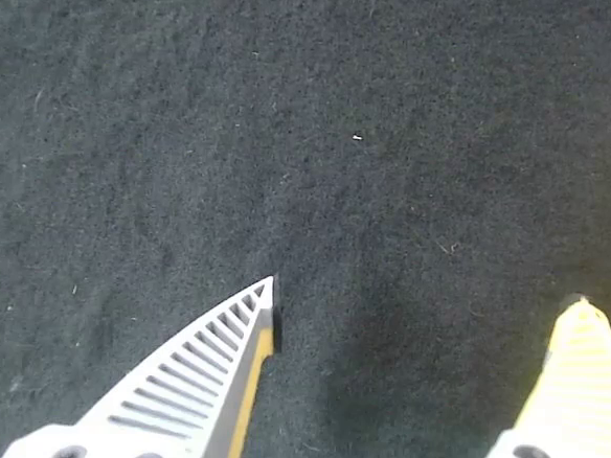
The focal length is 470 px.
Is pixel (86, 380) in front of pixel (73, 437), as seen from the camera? No
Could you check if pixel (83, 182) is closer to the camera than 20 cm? Yes
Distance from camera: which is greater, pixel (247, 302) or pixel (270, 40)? pixel (270, 40)
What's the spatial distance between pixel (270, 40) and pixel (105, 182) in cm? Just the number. 8.2
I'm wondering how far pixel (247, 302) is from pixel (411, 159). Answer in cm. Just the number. 7.7
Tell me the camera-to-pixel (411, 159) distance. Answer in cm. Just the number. 16.2
